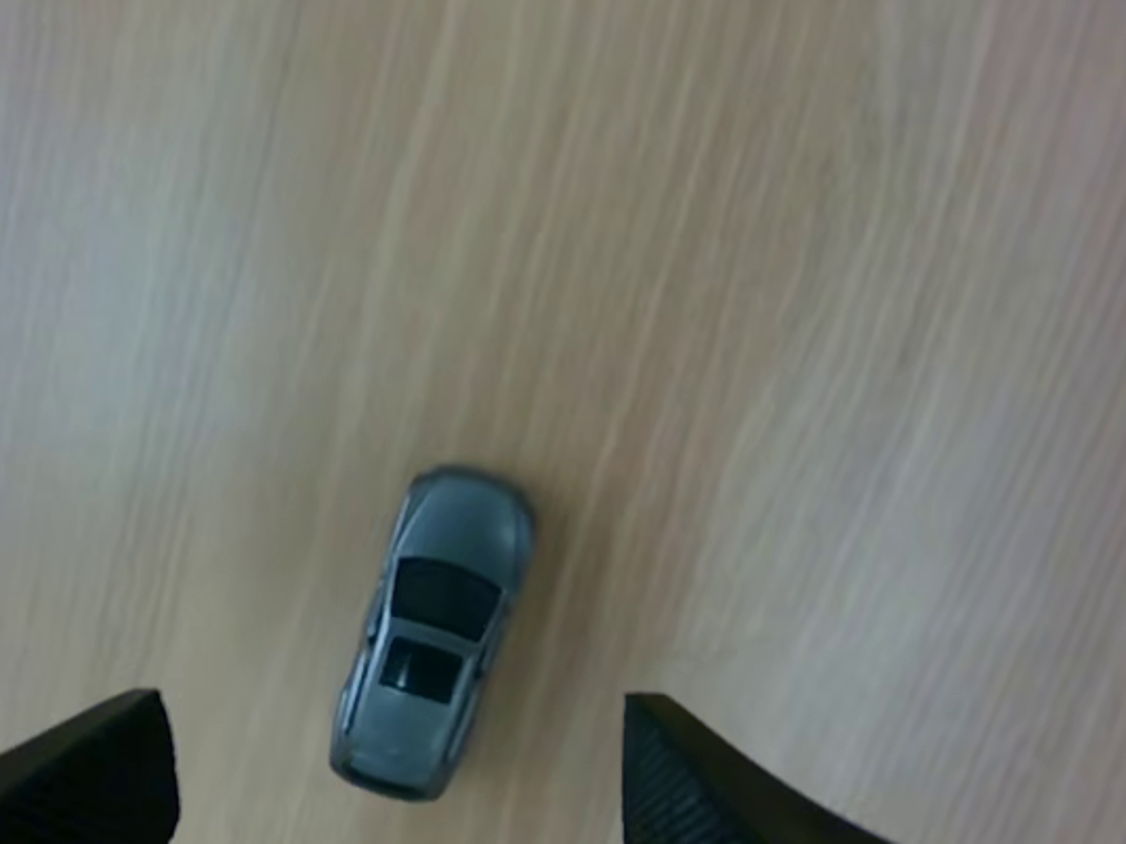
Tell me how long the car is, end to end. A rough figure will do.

67 millimeters

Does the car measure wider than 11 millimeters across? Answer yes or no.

yes

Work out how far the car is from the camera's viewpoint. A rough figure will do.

156 millimeters

